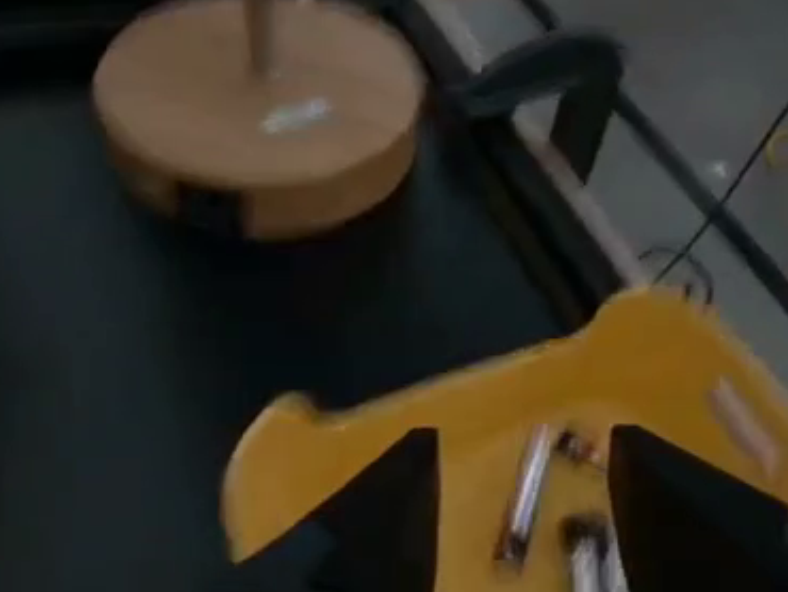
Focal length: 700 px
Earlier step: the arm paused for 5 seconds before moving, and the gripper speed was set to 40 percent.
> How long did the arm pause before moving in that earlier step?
The arm paused for 5 seconds before moving.
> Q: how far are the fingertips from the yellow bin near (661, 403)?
Roughly 14.1 centimetres.
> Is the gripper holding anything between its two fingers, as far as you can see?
Nothing clearly held
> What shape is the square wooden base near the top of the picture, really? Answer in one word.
Round
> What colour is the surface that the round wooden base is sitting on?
The surface under the round base is a very dark, nearly black colour.
